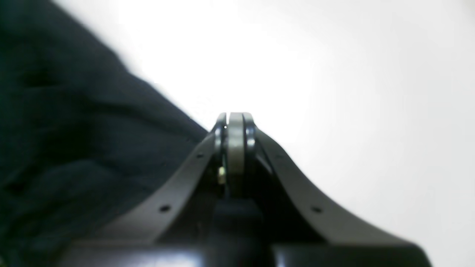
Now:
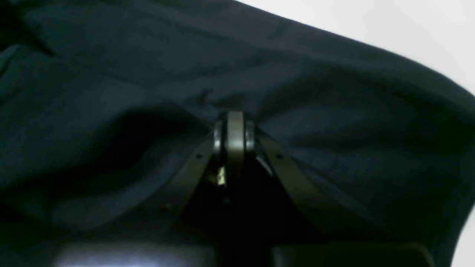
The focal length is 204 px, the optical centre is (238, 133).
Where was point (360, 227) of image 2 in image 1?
on the gripper
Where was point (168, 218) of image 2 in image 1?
on the gripper
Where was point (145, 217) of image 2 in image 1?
on the gripper
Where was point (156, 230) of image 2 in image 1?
on the gripper
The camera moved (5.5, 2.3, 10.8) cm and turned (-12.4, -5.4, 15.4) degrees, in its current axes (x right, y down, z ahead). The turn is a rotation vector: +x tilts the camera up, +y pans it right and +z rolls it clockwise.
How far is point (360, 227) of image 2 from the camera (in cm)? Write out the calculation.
In image 1: it moves with the camera, so can't triangulate
Estimated depth ≈ 5.1 cm
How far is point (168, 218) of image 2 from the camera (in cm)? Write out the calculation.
In image 1: it moves with the camera, so can't triangulate
Estimated depth ≈ 5.2 cm
